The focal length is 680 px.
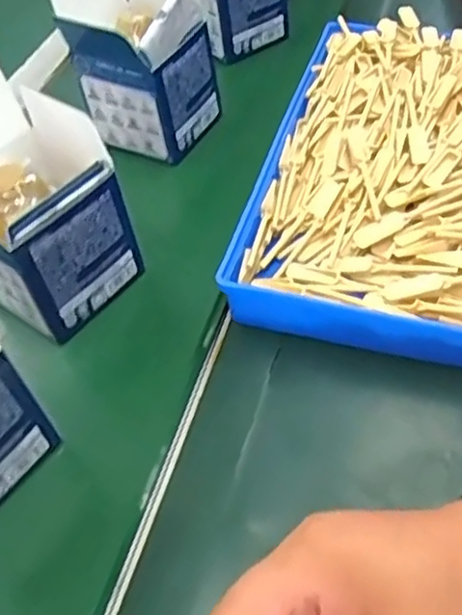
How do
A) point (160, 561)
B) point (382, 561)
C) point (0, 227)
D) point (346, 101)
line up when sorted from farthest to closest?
point (346, 101), point (0, 227), point (160, 561), point (382, 561)

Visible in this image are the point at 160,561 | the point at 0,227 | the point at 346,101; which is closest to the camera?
the point at 160,561

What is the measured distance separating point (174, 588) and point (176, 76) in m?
0.353

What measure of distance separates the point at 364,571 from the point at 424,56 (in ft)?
1.339

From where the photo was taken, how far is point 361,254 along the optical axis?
442mm

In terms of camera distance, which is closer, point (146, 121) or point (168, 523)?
point (168, 523)

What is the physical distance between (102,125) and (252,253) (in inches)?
7.88

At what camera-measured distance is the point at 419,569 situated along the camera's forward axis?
24.9 centimetres

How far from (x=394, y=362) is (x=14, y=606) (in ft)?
0.789

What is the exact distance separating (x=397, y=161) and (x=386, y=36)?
0.156 meters

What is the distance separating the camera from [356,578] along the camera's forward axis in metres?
0.248

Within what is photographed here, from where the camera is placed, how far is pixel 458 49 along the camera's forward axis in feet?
1.721

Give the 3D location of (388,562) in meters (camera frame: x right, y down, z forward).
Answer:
(0.057, 0.091, 0.250)

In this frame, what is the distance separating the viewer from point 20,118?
444mm

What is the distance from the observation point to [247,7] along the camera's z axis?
1.993ft

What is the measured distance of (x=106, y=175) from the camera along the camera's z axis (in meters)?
0.411

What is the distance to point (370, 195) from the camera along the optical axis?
1.484 ft

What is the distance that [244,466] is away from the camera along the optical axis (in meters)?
0.381

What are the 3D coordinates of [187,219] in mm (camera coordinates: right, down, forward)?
(-38, -78, 594)

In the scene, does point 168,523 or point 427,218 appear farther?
point 427,218

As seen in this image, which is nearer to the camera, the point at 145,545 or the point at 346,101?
the point at 145,545

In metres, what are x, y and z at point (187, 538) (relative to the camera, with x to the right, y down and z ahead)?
(-0.021, 0.118, 0.365)

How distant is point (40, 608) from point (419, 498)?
20.3cm
